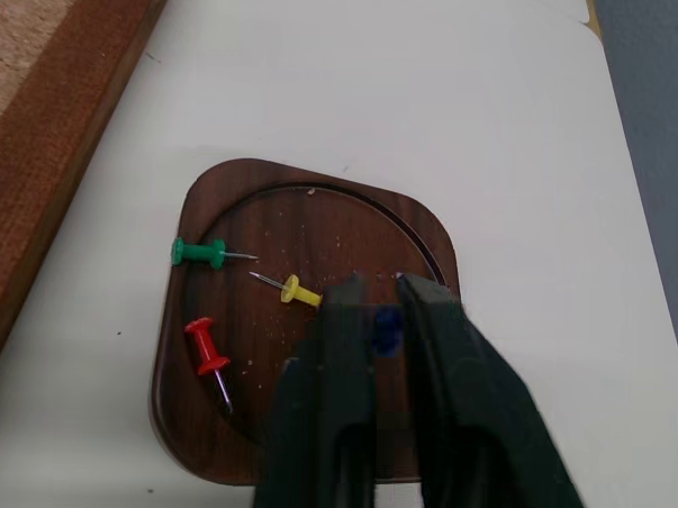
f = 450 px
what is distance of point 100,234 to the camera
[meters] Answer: Maybe 0.116 m.
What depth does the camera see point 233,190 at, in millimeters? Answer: Roughly 129 mm.
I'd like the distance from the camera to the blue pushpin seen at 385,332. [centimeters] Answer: The depth is 10.6 cm.
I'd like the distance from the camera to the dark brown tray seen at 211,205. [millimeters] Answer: Its depth is about 124 mm.
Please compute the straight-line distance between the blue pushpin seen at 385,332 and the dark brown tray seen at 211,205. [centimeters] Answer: 6.0 cm
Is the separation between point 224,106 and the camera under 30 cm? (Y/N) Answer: Y.
